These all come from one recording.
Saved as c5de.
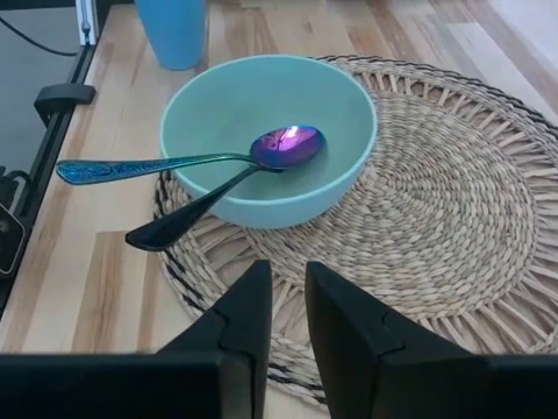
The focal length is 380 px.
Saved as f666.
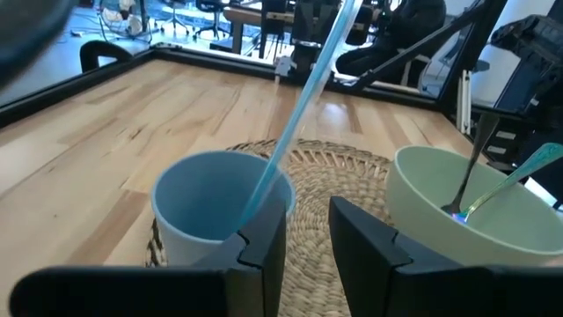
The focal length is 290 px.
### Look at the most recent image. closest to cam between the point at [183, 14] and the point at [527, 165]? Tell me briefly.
the point at [527, 165]

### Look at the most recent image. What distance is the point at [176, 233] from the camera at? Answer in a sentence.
It's roughly 5.2 inches from the lens.

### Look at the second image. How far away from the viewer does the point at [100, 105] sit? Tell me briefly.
Around 17.8 inches.

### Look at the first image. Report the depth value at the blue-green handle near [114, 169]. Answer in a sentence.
The camera is 8.1 inches from the blue-green handle near [114, 169].

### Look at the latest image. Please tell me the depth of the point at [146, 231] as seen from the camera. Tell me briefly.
Estimated at 10.1 inches.

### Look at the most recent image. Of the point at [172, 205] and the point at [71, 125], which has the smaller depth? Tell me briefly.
Should be the point at [172, 205].

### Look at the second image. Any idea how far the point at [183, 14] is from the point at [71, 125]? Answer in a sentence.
It comes to 177.8 inches.

